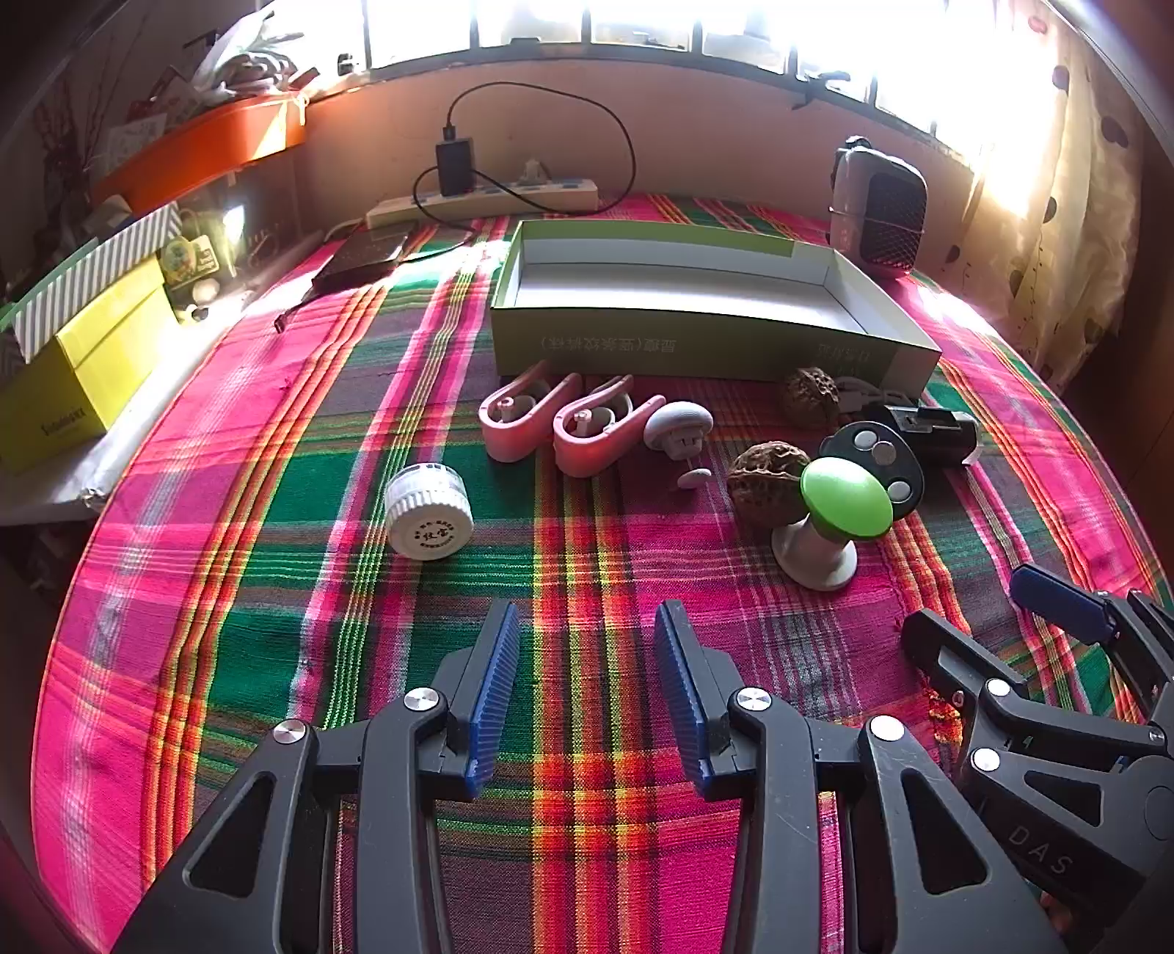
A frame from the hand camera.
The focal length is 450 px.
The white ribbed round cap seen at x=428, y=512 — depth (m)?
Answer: 0.123
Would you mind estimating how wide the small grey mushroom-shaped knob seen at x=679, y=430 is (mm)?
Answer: 21
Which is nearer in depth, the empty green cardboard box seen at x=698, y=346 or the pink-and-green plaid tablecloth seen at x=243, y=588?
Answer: pink-and-green plaid tablecloth
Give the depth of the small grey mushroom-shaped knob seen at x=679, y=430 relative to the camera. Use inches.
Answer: 6.1
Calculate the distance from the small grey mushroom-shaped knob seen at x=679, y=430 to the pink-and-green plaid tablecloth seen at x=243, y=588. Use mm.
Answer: 169
